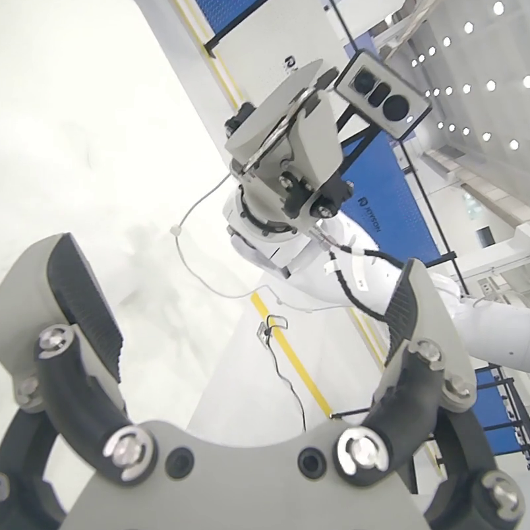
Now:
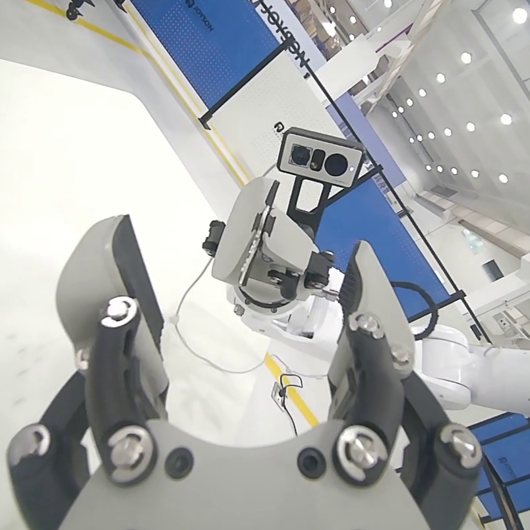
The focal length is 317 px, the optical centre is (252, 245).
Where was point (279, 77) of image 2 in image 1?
[295, 5]
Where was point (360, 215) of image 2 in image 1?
[364, 170]
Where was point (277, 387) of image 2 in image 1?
[263, 326]
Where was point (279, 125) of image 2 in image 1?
[290, 60]
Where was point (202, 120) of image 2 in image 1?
[208, 46]
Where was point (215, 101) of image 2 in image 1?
[223, 25]
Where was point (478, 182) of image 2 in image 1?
[487, 146]
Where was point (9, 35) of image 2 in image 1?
out of view
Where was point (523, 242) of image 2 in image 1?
[520, 212]
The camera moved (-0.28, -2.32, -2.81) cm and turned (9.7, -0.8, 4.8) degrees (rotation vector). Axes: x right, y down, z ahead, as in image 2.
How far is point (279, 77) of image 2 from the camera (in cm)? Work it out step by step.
Match in image 1: (295, 5)
Lens distortion: too large to triangulate
Depth ~ 287.3 cm
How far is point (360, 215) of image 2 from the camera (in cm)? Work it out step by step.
Match in image 1: (364, 170)
Lens distortion: small
With the camera's turn undone = (364, 170) rotated by (-9.7, 0.8, -4.8) degrees = (362, 216)
Disparity in x = 362 - 360 = 2 px, too small to triangulate
Depth ~ 301.4 cm
